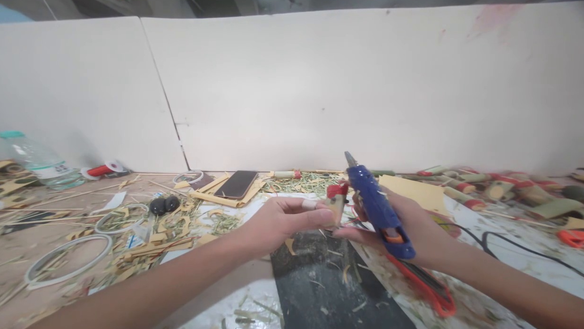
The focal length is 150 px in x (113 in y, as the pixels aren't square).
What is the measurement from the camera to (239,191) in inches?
14.67

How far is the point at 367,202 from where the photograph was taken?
0.484 feet

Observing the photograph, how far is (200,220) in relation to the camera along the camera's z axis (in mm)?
285

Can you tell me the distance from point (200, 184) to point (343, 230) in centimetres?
39.7

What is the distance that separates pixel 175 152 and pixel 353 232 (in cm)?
51.9

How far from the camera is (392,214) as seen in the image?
0.14 m

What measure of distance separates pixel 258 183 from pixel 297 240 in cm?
21.4

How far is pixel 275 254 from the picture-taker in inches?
9.51

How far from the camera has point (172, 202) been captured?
31.3cm

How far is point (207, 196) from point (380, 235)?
0.35 metres

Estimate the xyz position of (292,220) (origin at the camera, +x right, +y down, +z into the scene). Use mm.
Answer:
(-1, 80, 164)

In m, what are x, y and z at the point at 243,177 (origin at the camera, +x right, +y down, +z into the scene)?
(-0.152, 0.055, 0.444)

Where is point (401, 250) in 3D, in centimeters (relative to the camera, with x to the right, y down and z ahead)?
(9.0, 9.5, 13.7)

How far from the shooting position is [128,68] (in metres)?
0.31

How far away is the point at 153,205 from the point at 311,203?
13.83 inches

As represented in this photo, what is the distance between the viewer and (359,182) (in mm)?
151

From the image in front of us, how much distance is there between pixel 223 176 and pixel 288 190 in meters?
0.22

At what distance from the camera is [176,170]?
0.46 metres
